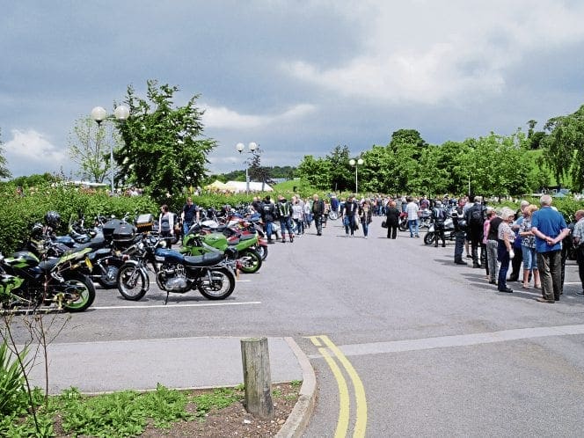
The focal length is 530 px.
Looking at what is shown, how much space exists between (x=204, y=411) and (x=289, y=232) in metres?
17.0

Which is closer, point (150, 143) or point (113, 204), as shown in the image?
point (113, 204)

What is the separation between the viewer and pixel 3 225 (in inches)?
392

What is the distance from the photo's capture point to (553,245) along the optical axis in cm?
1018

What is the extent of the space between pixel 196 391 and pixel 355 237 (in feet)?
65.1

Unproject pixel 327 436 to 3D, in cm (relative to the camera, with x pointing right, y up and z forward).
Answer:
(31, -189, 459)

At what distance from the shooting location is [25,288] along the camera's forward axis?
9.28 metres

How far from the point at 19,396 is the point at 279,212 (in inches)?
667

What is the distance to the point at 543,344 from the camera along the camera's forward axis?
736 cm

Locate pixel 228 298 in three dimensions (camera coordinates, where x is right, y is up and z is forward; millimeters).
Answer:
(-1275, -1590, 10568)

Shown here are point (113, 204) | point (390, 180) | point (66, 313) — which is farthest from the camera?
point (390, 180)

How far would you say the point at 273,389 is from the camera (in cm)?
551

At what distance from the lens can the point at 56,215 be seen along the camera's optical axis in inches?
459

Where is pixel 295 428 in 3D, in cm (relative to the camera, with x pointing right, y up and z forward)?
(3, -182, 459)

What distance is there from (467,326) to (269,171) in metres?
47.2

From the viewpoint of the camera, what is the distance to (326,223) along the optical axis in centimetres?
3521

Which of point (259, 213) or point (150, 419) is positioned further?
point (259, 213)

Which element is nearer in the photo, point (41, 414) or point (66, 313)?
point (41, 414)

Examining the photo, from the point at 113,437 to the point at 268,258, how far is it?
12.8 metres

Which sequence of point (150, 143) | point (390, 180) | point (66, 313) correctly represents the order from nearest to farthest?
point (66, 313) < point (150, 143) < point (390, 180)

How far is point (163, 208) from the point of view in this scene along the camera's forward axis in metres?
18.2

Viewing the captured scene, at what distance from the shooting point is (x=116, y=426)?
14.8ft

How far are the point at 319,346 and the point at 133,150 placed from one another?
1707 cm
